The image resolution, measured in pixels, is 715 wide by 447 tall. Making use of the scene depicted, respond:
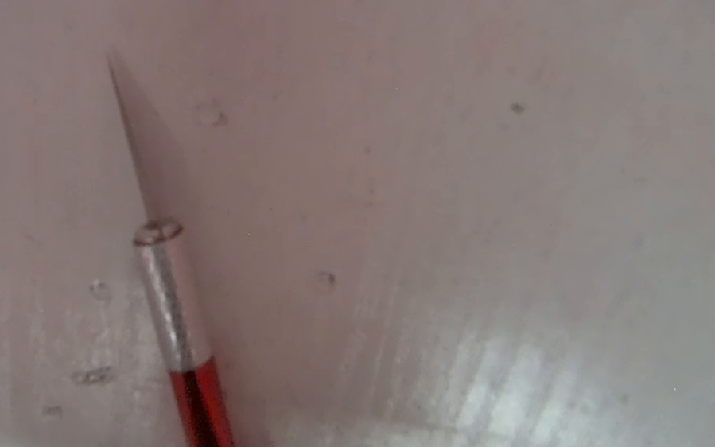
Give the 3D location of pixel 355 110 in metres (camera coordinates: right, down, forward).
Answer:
(-0.001, -0.014, 0.075)

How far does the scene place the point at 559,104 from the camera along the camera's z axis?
0.077 meters

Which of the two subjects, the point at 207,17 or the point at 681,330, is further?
the point at 681,330

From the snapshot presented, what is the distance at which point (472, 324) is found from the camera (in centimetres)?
8.7

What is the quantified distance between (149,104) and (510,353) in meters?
0.064

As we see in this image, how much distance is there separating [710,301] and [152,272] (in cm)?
7.9

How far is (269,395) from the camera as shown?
8.9 centimetres

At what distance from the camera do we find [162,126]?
7.2 cm

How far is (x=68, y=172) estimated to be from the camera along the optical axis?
0.239ft

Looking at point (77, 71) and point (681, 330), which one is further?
point (681, 330)

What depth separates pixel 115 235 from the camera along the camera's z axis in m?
0.077

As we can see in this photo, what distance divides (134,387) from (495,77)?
2.80 inches

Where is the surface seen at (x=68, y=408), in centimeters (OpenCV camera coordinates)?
(-5.1, 3.1, 8.6)

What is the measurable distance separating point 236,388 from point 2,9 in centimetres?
6.5

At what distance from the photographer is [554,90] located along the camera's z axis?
7.6 centimetres

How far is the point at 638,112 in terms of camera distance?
78 mm

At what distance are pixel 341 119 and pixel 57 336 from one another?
2.26 inches

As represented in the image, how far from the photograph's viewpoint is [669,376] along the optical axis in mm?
92

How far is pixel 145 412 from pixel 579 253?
7.2 centimetres

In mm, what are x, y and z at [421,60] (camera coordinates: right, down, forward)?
(7, -20, 73)
